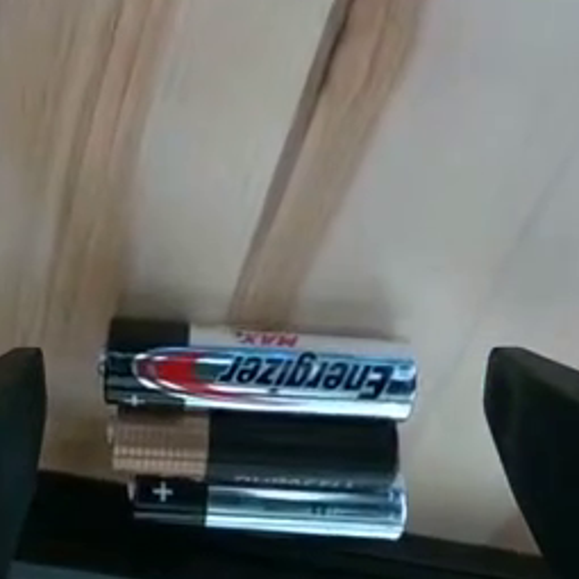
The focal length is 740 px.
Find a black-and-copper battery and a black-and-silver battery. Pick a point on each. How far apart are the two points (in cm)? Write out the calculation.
Black-and-copper battery: pixel (228, 448), depth ≈ 11.4 cm
Black-and-silver battery: pixel (178, 364), depth ≈ 10.6 cm
Offset across the image ≈ 1.6 cm
Depth offset = 11.4 − 10.6 = 0.8 cm
Total distance = √(offset across the image² + depth offset²) = √(1.6² + 0.8²) = 1.8 cm
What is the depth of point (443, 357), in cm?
11.5
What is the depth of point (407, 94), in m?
0.091
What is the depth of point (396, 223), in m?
0.102
